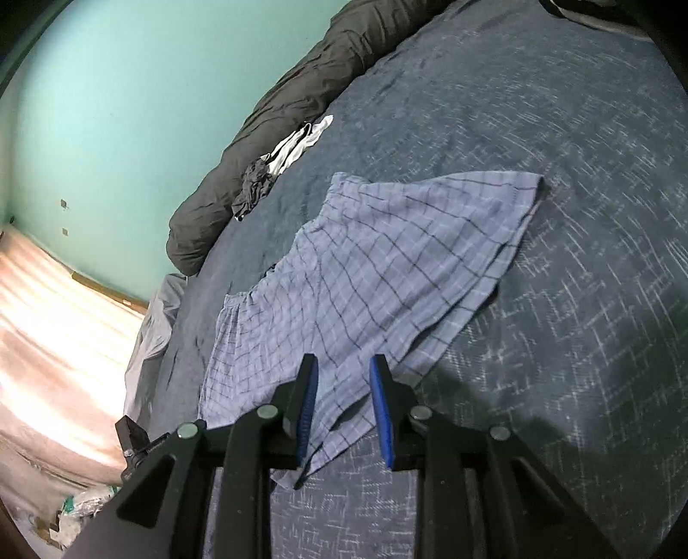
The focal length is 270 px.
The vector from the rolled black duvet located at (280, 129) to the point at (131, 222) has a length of 1056 millimetres.
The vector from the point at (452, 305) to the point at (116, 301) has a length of 2050 millimetres.
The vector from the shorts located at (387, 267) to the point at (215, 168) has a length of 995 millimetres.
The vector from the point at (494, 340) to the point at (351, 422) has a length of 98 millimetres.
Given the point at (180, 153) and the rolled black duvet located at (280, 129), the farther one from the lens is the point at (180, 153).
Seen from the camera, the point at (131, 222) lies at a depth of 1064 millimetres.
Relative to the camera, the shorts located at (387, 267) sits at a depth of 183 millimetres.
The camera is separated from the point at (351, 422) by 154 millimetres.
